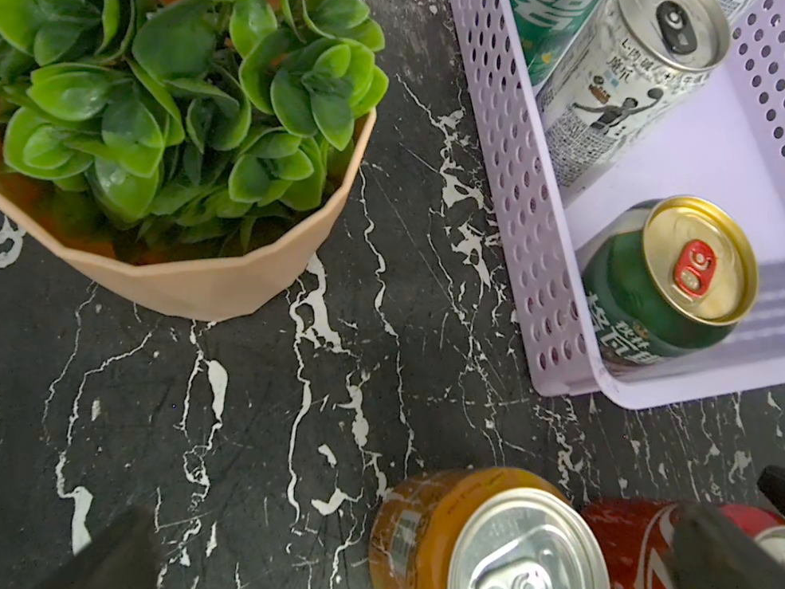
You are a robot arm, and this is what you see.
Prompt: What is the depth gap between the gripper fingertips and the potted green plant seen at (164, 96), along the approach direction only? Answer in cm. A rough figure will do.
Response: ~10 centimeters.

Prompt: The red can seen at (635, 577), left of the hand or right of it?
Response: Right.

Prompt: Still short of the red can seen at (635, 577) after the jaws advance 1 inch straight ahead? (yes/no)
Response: Yes.

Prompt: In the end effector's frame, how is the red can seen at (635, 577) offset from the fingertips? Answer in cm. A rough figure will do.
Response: Right by 9 centimeters; down by 13 centimeters; forward by 7 centimeters.

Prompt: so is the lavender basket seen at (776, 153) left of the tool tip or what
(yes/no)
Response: No.

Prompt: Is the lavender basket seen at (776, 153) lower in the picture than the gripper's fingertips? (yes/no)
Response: No.

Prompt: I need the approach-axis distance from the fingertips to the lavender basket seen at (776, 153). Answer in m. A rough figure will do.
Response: ~0.33 meters.

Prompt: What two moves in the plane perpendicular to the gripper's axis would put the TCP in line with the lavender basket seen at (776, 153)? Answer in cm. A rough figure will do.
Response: Right by 27 centimeters; down by 5 centimeters.

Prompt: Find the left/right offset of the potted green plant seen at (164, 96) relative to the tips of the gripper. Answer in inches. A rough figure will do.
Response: Left by 3 inches.

